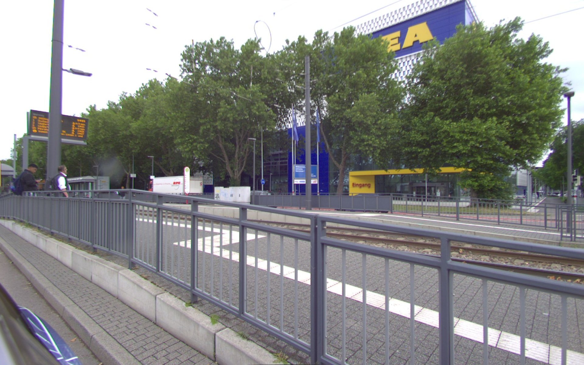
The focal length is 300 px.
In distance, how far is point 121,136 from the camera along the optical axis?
148ft

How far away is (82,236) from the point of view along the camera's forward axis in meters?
5.02

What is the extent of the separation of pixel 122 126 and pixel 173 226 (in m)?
45.7

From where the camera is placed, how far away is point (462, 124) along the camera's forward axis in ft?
88.3

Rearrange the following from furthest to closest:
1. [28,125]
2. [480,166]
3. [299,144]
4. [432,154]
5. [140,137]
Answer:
1. [140,137]
2. [299,144]
3. [432,154]
4. [480,166]
5. [28,125]

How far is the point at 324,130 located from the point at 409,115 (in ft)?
43.7

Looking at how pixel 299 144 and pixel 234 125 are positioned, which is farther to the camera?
pixel 299 144

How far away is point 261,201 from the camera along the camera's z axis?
810 inches

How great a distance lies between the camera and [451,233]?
9.87 m

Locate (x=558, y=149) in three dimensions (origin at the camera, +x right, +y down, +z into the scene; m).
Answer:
(33.60, -3.85, 37.64)

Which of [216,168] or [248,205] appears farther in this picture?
[216,168]

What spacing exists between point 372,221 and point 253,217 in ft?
22.4

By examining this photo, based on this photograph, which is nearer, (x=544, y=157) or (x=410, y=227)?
(x=410, y=227)

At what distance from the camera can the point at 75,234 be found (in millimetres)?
5300

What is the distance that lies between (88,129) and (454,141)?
1067 inches

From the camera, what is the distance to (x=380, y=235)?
10.5 meters

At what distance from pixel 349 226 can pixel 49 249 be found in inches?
382

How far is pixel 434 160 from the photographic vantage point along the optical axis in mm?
30235

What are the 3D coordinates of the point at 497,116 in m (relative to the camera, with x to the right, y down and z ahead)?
(18.83, -5.64, 27.24)

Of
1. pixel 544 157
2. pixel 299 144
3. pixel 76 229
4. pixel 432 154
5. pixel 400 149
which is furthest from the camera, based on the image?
pixel 299 144

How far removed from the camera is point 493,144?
24047 millimetres

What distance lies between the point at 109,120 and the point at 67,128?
4014cm

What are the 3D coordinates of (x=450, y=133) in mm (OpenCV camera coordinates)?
(15098, -4348, 28108)
